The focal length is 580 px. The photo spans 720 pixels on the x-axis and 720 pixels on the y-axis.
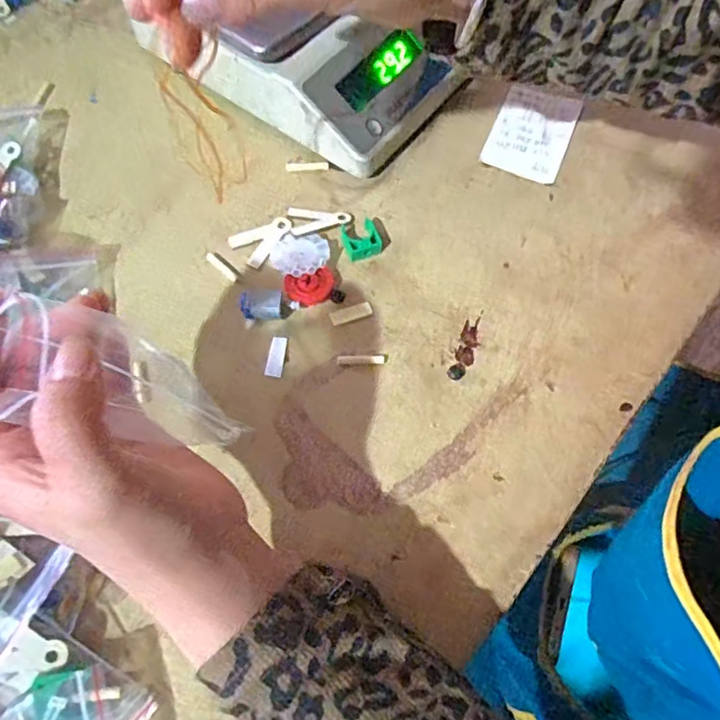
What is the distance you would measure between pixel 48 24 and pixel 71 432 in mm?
476

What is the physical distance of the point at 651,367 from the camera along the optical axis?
37.2 cm

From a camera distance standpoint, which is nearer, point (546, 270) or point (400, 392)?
point (400, 392)

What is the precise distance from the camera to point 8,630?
0.277 meters

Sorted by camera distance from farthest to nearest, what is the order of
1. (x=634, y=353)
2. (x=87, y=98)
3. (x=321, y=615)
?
(x=87, y=98)
(x=634, y=353)
(x=321, y=615)

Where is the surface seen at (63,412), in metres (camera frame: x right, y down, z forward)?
(-0.100, 0.018, 0.194)

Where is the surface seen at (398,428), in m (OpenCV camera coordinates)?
(0.024, 0.042, 0.354)

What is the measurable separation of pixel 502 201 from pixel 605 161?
89mm

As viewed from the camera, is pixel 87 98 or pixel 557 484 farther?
pixel 87 98

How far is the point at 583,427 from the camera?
0.355m

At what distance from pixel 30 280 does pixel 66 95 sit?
18.6 cm

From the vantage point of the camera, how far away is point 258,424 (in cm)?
35.3

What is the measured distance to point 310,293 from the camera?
0.386 metres

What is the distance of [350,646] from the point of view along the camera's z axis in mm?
241

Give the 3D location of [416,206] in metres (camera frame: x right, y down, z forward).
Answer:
(0.041, -0.113, 0.423)

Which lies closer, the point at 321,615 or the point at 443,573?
the point at 321,615

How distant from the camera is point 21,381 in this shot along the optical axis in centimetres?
24.9

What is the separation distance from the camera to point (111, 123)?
451 millimetres

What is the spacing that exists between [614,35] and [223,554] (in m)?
0.291

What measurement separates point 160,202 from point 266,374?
16.0 cm

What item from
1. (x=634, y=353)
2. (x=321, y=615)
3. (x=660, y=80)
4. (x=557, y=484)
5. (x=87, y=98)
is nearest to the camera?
(x=321, y=615)

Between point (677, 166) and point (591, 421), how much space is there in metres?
0.224

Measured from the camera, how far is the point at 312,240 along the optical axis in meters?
0.402
